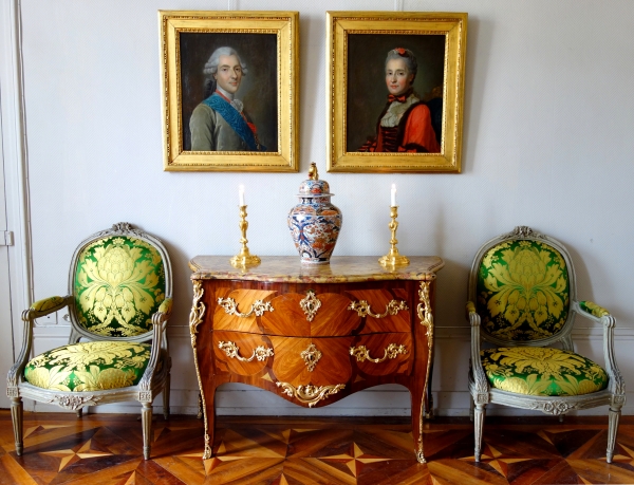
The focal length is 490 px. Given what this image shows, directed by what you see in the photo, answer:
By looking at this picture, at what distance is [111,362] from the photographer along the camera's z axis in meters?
2.14

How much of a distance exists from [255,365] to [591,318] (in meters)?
1.61

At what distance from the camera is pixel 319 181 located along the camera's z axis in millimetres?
2258

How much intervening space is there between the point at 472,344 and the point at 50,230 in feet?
7.38

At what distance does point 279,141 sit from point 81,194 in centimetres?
110

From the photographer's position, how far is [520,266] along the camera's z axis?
246cm

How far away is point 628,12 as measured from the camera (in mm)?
2453

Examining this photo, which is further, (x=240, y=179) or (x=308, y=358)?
(x=240, y=179)

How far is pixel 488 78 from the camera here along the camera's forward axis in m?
2.49

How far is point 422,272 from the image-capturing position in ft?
6.89

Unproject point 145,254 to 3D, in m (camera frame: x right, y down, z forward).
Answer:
(-0.89, 0.06, 2.51)

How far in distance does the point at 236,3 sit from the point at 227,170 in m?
0.84

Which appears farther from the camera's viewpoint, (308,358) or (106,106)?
(106,106)

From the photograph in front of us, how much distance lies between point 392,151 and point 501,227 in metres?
0.71

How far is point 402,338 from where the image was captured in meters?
2.14

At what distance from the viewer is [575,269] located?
2.61 m

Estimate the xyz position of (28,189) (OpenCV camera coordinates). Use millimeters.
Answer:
(-1534, -280, 2578)

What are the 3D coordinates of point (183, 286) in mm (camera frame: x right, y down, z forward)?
(-727, 241, 2641)

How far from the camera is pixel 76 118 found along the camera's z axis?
2541 millimetres

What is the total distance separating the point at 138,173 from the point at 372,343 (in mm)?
1502

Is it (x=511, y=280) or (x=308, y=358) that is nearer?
(x=308, y=358)
